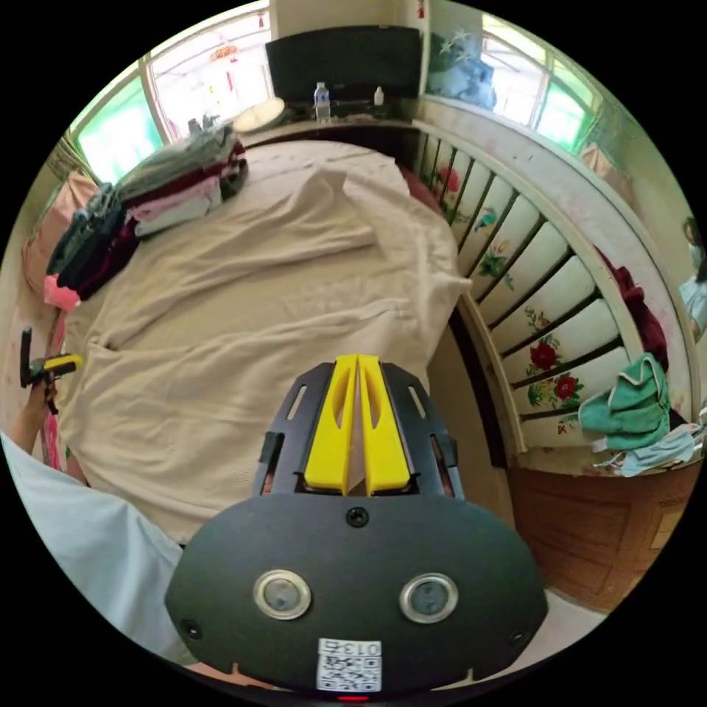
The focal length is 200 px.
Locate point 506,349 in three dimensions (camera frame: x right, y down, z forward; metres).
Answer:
(0.582, -0.032, 0.662)

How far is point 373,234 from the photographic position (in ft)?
0.935

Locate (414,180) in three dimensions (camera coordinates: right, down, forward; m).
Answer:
(0.151, -0.447, 0.389)

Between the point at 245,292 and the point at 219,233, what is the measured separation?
204 millimetres

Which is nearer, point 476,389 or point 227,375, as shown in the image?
point 227,375

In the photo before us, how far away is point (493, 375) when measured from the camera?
823 millimetres

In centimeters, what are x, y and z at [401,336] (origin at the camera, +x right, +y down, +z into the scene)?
(5.7, -2.6, 24.7)

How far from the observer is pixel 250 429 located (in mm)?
212

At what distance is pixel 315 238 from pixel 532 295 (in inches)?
25.64

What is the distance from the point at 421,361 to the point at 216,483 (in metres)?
0.295

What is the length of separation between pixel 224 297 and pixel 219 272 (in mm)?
47

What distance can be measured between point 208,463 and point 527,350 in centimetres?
86.4

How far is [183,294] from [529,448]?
1105 mm

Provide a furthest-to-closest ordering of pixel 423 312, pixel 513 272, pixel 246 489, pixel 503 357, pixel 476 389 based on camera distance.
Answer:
pixel 476 389
pixel 503 357
pixel 513 272
pixel 423 312
pixel 246 489

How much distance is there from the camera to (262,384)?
0.229 metres

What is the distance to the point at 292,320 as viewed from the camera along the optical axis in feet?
0.839

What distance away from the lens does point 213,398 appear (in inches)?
8.71

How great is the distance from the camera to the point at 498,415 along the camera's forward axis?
32.30 inches

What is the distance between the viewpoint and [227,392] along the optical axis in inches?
8.84

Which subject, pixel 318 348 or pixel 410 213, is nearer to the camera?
pixel 318 348

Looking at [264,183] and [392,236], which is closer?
[392,236]

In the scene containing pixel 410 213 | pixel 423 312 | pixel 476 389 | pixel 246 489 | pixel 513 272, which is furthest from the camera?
pixel 476 389

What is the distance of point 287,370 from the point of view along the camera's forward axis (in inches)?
9.26
